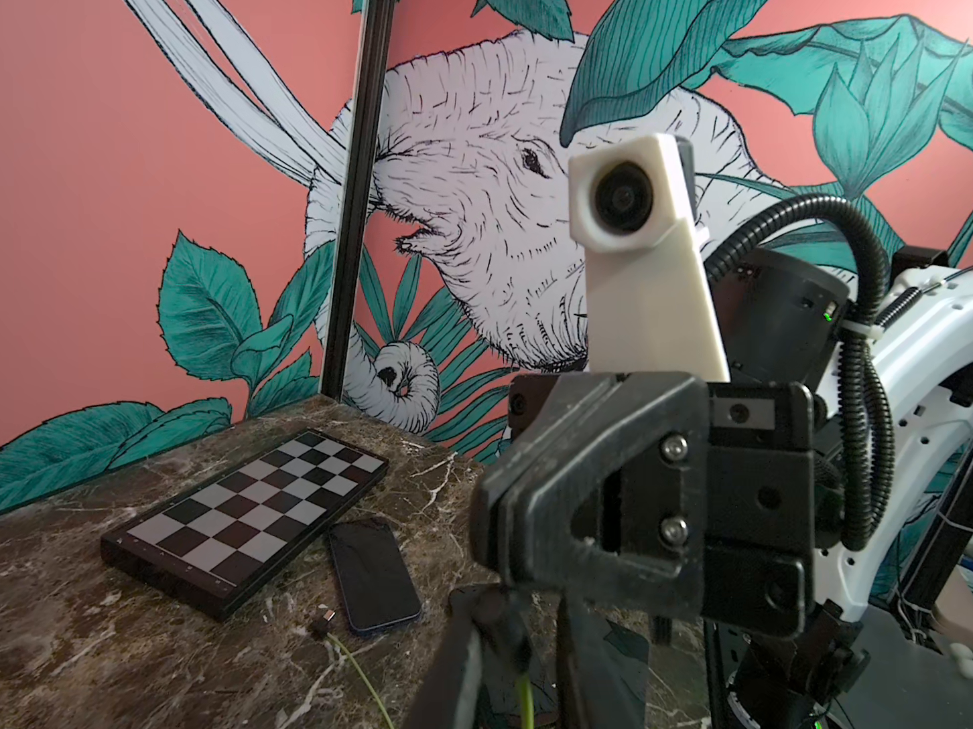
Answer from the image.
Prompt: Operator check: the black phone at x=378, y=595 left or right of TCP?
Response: left

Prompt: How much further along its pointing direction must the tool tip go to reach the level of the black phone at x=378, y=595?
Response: 251 millimeters from the fingertips.

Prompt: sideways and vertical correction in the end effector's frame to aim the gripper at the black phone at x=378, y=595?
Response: It's 143 millimeters left and 325 millimeters down in the gripper's frame.

